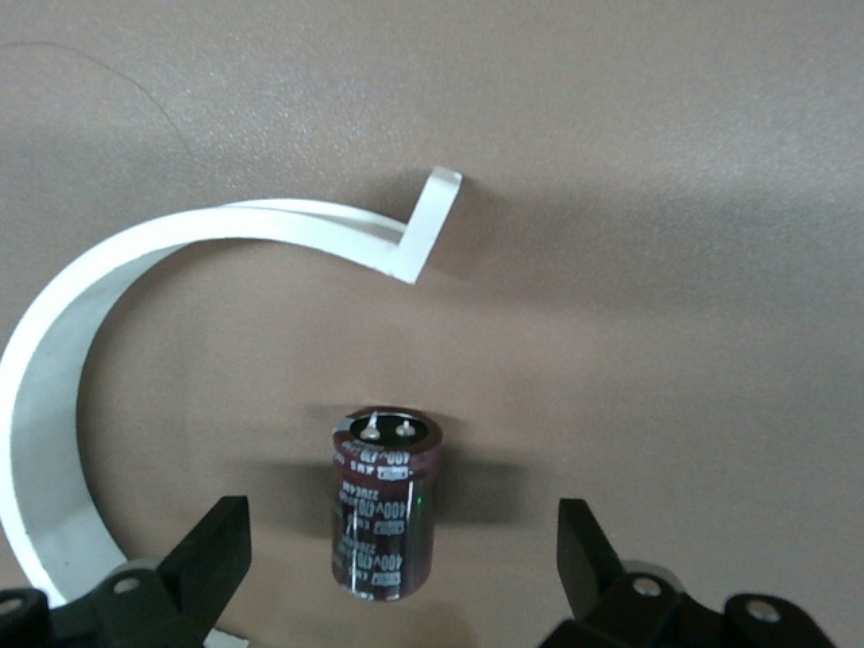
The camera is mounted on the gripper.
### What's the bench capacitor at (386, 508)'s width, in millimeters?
27 mm.

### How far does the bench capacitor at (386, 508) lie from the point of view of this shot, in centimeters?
14 cm.

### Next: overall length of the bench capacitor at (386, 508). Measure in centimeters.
5 cm.

